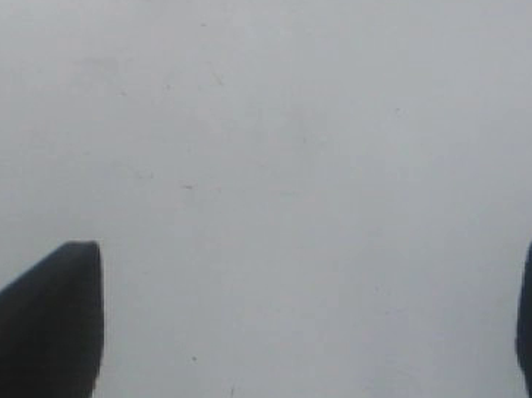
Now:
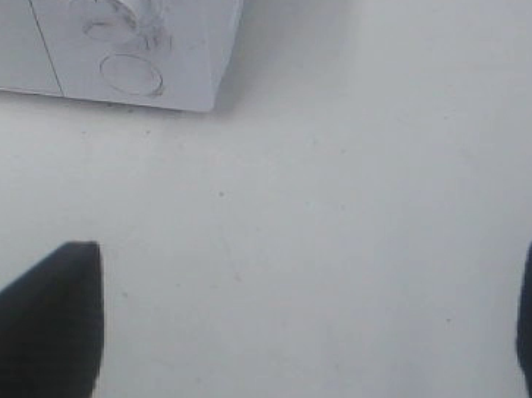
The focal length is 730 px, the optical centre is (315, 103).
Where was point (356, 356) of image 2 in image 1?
[320, 136]
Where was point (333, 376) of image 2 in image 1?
[301, 150]
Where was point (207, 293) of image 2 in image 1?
[193, 94]
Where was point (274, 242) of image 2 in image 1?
[250, 59]
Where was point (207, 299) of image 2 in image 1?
[193, 98]
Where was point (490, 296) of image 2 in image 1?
[432, 96]
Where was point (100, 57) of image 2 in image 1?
out of view
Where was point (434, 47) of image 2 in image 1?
out of view
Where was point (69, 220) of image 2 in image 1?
[71, 43]
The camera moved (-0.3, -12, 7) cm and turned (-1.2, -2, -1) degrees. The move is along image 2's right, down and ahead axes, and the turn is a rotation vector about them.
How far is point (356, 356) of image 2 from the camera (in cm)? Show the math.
Match in image 1: (320, 136)
Lens distortion: small
Corrected for the turn = (320, 136) rotated by (1.2, 2, 1) degrees = (345, 121)
Disparity in y = 121 - 356 = -235 px
Pixels from centre = 121 - 103 = 18 px
Depth = (focal length * move down - pixels from centre * move ahead) / disparity = (730 * (-12) - 18 * 7) / (-235) = (-8760 - 126) / (-235) = -8886 / (-235) = 37.8 cm
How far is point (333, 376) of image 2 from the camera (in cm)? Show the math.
Match in image 1: (301, 150)
Lens distortion: small
Corrected for the turn = (301, 150) rotated by (1.2, 2, 1) degrees = (326, 135)
Disparity in y = 135 - 376 = -241 px
Pixels from centre = 135 - 103 = 32 px
Depth = (focal length * move down - pixels from centre * move ahead) / disparity = (730 * (-12) - 32 * 7) / (-241) = (-8760 - 224) / (-241) = -8984 / (-241) = 37.3 cm
